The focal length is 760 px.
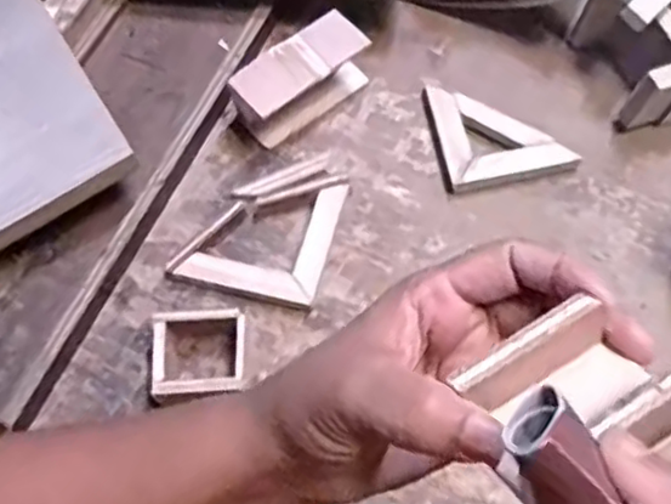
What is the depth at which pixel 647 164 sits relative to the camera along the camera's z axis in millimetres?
621

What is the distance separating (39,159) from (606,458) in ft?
1.57

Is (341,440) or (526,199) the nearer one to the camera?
(341,440)

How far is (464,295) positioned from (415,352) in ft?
0.09

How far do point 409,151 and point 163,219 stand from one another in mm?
208

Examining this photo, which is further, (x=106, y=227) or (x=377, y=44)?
(x=377, y=44)

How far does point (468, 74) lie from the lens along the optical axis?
0.66 metres

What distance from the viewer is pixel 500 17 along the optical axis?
657mm

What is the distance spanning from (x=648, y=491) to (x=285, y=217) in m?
0.44

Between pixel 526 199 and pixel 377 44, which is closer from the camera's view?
pixel 526 199

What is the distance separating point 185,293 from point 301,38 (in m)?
0.23

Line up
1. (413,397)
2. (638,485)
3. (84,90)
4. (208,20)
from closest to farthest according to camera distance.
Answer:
1. (638,485)
2. (413,397)
3. (84,90)
4. (208,20)

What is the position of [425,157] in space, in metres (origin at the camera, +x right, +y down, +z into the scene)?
(0.074, -0.079, 0.623)

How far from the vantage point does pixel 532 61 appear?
26.00 inches

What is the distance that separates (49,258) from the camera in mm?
593

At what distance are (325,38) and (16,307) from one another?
1.040 feet

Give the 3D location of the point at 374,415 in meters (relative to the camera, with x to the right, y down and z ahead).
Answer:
(0.012, 0.051, 0.244)

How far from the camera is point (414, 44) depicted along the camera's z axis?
666 mm

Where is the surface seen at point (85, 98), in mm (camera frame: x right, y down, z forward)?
(-190, -117, 577)

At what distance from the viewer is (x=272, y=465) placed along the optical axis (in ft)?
0.95

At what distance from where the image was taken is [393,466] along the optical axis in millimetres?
296

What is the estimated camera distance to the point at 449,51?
664mm

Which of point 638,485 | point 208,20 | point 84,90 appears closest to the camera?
point 638,485
